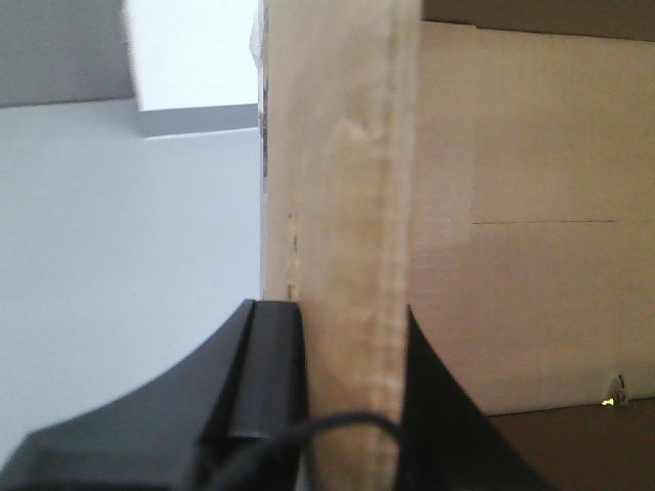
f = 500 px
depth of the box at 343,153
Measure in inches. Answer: 3.1 in
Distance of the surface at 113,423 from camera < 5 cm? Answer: no
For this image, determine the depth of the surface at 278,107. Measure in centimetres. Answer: 16.8 cm
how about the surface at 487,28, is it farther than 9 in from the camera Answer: yes
